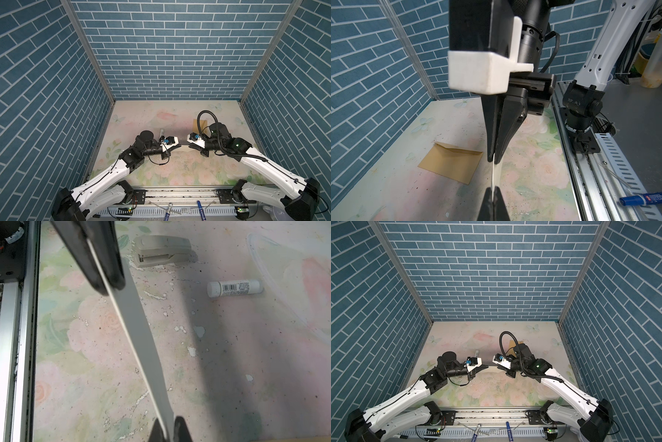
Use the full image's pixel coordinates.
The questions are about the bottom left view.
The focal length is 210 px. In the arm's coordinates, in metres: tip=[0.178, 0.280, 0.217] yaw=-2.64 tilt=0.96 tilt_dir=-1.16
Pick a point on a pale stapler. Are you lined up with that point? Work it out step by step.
Pale stapler: at (163, 250)
Where the gripper would land if lowered vertically: (145, 428)
Offset right in the image ≈ 0.020 m
Offset up in the image ≈ 0.256 m
Image right, in the arm's axes = (cos(yaw), sin(yaw)) = (cos(-2.64), sin(-2.64)) = (-0.877, -0.481)
Image up, in the arm's axes = (-sin(yaw), cos(yaw)) = (0.481, -0.877)
Move = offset right × image right + offset up × image up = 0.020 × (-0.877, -0.481) + 0.256 × (0.481, -0.877) = (0.106, -0.234) m
Goal = tip + move = (0.178, 0.280) + (0.106, -0.234) = (0.284, 0.046) m
Length of the move = √(0.106² + (-0.234)²) = 0.257 m
Lined up (within 0.02 m)? 0.257 ≥ 0.02, so no
